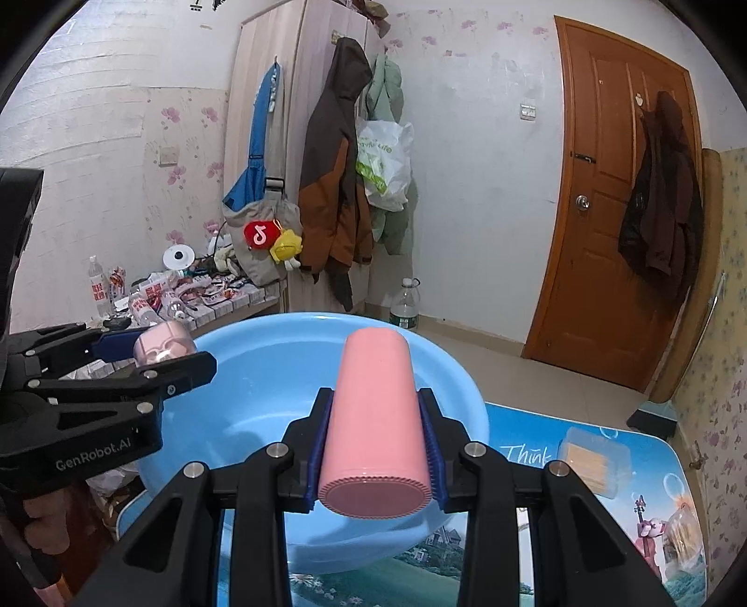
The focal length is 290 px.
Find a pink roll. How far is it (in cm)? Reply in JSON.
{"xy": [374, 464], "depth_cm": 7.1}
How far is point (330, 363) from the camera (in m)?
0.300
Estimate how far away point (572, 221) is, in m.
1.077
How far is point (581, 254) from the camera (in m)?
1.112
